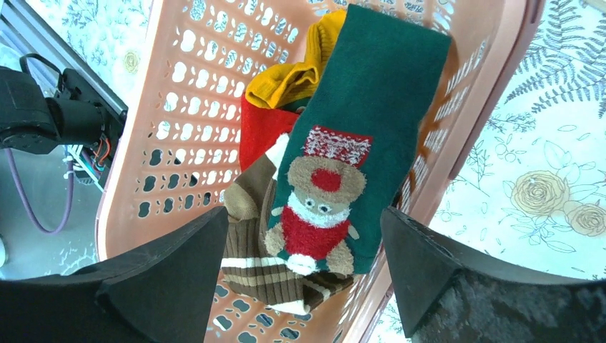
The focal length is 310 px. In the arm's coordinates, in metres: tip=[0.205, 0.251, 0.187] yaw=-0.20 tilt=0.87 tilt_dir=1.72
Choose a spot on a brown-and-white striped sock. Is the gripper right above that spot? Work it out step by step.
Brown-and-white striped sock: pixel (261, 252)
Going straight down, the gripper lands at: (329, 201)
Gap right in the image ≈ -0.057 m
Gap up in the image ≈ -0.043 m
Image right, in the arm's axes = (cos(yaw), sin(yaw)) = (cos(-0.20), sin(-0.20)) = (0.980, -0.199)
Image up, in the arm's axes = (-sin(yaw), cos(yaw)) = (0.199, 0.980)
Move = gap right × image right + gap up × image up = -0.057 × (0.980, -0.199) + (-0.043) × (0.199, 0.980) = (-0.064, -0.031) m
New position = tip + move = (0.205, 0.251) + (-0.064, -0.031) = (0.141, 0.220) m
Length of the move = √((-0.064)² + (-0.031)²) = 0.071 m
Lined up (within 0.02 m)? 0.071 ≥ 0.02, so no
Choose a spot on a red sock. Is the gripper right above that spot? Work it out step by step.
Red sock: pixel (257, 132)
Going straight down, the gripper lands at: (329, 201)
Gap right in the image ≈ -0.086 m
Gap up in the image ≈ 0.047 m
Image right, in the arm's axes = (cos(yaw), sin(yaw)) = (cos(-0.20), sin(-0.20)) = (0.980, -0.199)
Image up, in the arm's axes = (-sin(yaw), cos(yaw)) = (0.199, 0.980)
Move = gap right × image right + gap up × image up = -0.086 × (0.980, -0.199) + 0.047 × (0.199, 0.980) = (-0.075, 0.063) m
New position = tip + move = (0.205, 0.251) + (-0.075, 0.063) = (0.130, 0.314) m
Length of the move = √((-0.075)² + 0.063²) = 0.098 m
Lined up (within 0.02 m)? 0.098 ≥ 0.02, so no
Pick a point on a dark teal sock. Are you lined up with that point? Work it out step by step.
Dark teal sock: pixel (379, 107)
Going straight down, the gripper lands at: (329, 201)
Gap right in the image ≈ 0.024 m
Gap up in the image ≈ 0.057 m
Image right, in the arm's axes = (cos(yaw), sin(yaw)) = (cos(-0.20), sin(-0.20)) = (0.980, -0.199)
Image up, in the arm's axes = (-sin(yaw), cos(yaw)) = (0.199, 0.980)
Move = gap right × image right + gap up × image up = 0.024 × (0.980, -0.199) + 0.057 × (0.199, 0.980) = (0.035, 0.051) m
New position = tip + move = (0.205, 0.251) + (0.035, 0.051) = (0.240, 0.302) m
Length of the move = √(0.035² + 0.051²) = 0.062 m
Lined up (within 0.02 m)? 0.062 ≥ 0.02, so no
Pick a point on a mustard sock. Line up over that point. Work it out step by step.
Mustard sock: pixel (304, 71)
Going straight down, the gripper lands at: (329, 201)
Gap right in the image ≈ -0.042 m
Gap up in the image ≈ 0.095 m
Image right, in the arm's axes = (cos(yaw), sin(yaw)) = (cos(-0.20), sin(-0.20)) = (0.980, -0.199)
Image up, in the arm's axes = (-sin(yaw), cos(yaw)) = (0.199, 0.980)
Move = gap right × image right + gap up × image up = -0.042 × (0.980, -0.199) + 0.095 × (0.199, 0.980) = (-0.022, 0.101) m
New position = tip + move = (0.205, 0.251) + (-0.022, 0.101) = (0.183, 0.352) m
Length of the move = √((-0.022)² + 0.101²) = 0.103 m
Lined up already (within 0.02 m)? 0.103 ≥ 0.02, so no
